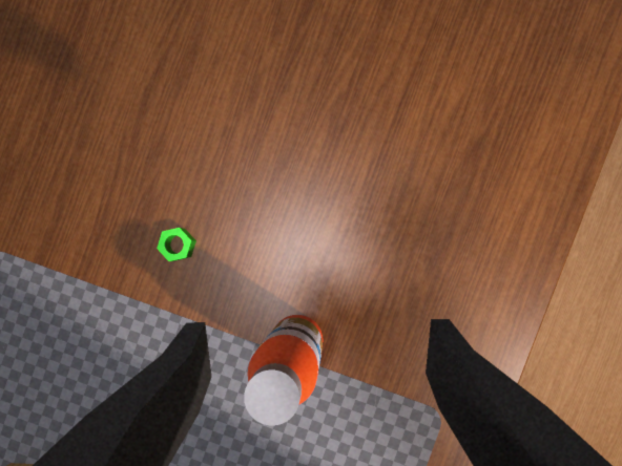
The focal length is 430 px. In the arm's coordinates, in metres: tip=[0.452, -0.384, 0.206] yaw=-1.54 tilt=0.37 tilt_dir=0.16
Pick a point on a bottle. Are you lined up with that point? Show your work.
Bottle: pixel (284, 369)
Where the gripper would land: (332, 281)
Gap right in the image ≈ -0.024 m
Gap up in the image ≈ -0.037 m
Image right, in the arm's axes = (cos(yaw), sin(yaw)) = (cos(-1.54), sin(-1.54)) = (0.031, -1.000)
Image up, in the arm's axes = (-sin(yaw), cos(yaw)) = (1.000, 0.031)
Move = gap right × image right + gap up × image up = -0.024 × (0.031, -1.000) + (-0.037) × (1.000, 0.031) = (-0.038, 0.023) m
New position = tip + move = (0.452, -0.384) + (-0.038, 0.023) = (0.414, -0.361) m
Distance to move = √((-0.038)² + 0.023²) = 0.044 m
Lined up (within 0.02 m)? 0.044 ≥ 0.02, so no
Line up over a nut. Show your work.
Nut: pixel (166, 244)
Where the gripper would land: (332, 281)
Gap right in the image ≈ -0.140 m
Gap up in the image ≈ 0.033 m
Image right, in the arm's axes = (cos(yaw), sin(yaw)) = (cos(-1.54), sin(-1.54)) = (0.031, -1.000)
Image up, in the arm's axes = (-sin(yaw), cos(yaw)) = (1.000, 0.031)
Move = gap right × image right + gap up × image up = -0.140 × (0.031, -1.000) + 0.033 × (1.000, 0.031) = (0.029, 0.141) m
New position = tip + move = (0.452, -0.384) + (0.029, 0.141) = (0.481, -0.243) m
Distance to move = √(0.029² + 0.141²) = 0.144 m
Lined up before the move (within 0.02 m)? 0.144 ≥ 0.02, so no
